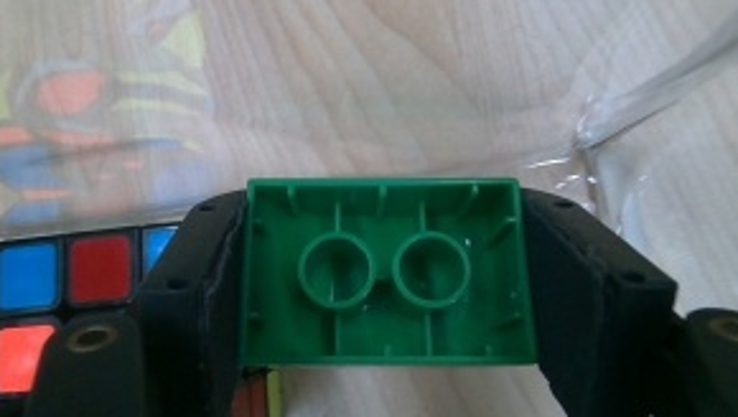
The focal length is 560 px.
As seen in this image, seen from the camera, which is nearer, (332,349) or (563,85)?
(332,349)

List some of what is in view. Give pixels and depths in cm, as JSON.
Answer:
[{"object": "green toy brick", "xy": [382, 270], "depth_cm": 9.9}]

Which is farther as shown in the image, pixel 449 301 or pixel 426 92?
pixel 426 92

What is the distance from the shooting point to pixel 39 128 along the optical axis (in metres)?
0.190

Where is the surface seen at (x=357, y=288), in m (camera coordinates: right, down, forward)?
(-0.002, 0.014, 0.097)

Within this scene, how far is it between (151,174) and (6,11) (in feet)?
0.298

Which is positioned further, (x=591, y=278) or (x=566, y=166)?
(x=566, y=166)

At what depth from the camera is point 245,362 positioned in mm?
92

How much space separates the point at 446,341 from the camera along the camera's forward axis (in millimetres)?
96

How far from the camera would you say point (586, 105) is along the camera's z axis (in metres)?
0.186

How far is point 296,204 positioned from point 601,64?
5.28 inches

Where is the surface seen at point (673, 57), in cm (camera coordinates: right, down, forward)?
(10.1, -5.1, 18.9)

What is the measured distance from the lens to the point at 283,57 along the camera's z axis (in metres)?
0.192

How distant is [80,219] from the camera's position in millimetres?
183

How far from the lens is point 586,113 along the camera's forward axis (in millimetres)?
186

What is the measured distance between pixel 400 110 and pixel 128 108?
9.6 centimetres

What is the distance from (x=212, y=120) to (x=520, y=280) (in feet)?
0.429

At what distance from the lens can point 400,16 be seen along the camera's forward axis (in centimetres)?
19.4
